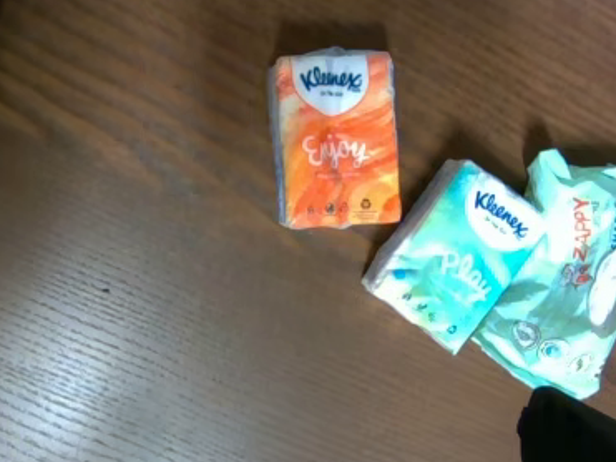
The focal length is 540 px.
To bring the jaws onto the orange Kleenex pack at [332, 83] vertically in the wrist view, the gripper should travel 2.7 cm up.
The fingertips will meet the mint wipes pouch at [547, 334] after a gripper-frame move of 13.8 cm right, 8.0 cm down and 13.0 cm forward.
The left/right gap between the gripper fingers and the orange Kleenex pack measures 3.6 cm right.
